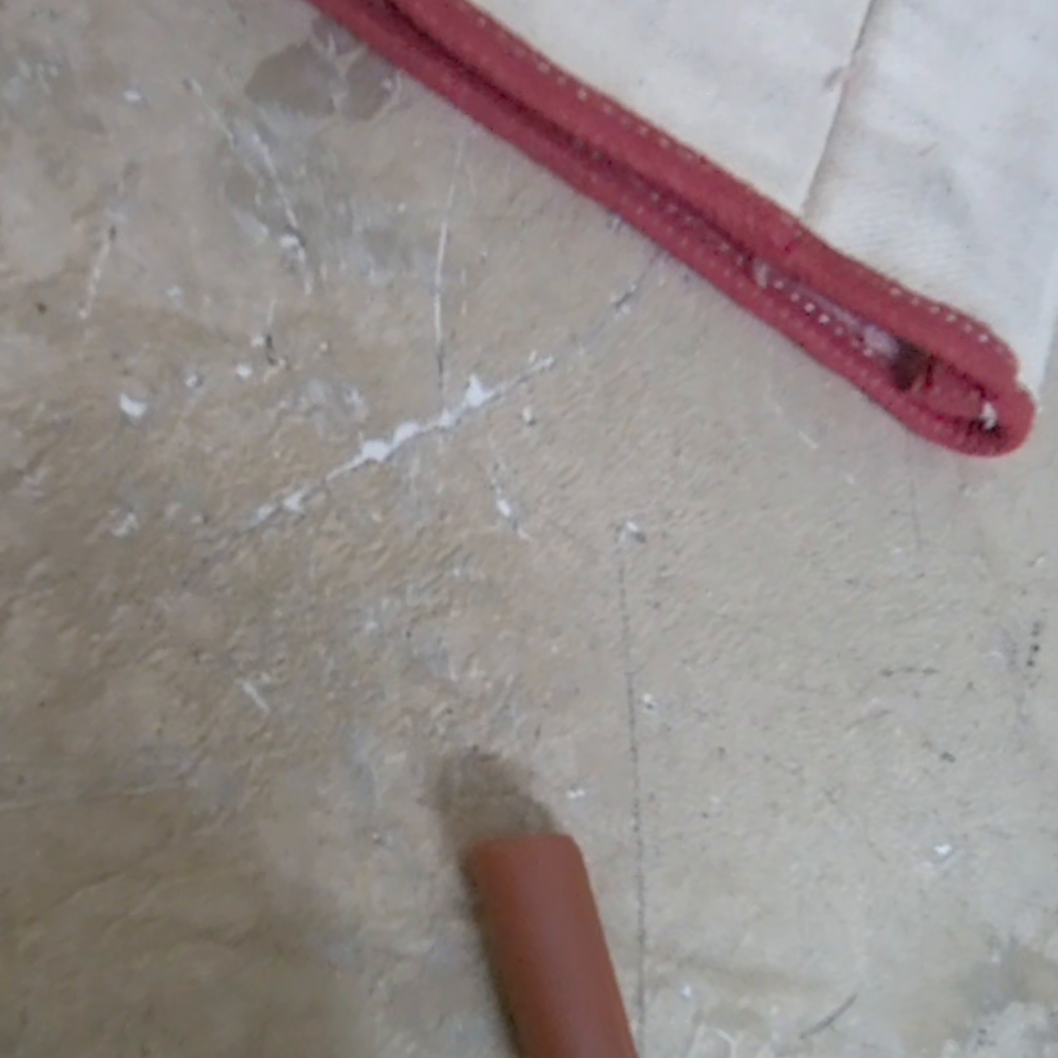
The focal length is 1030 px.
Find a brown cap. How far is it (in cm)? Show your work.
Location: (522, 871)
Edges: (519, 1049), (627, 1018)
Apparent size = √((627 - 519)² + (1049 - 1018)²) = 112 px
Actual size ≈ 1.2 cm
Distance from the camera = focal length × actual size / apparent size = 1030 × 1.2 / 112 = 11.0 cm
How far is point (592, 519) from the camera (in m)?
0.132
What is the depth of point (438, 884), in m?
0.118
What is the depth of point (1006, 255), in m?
0.144
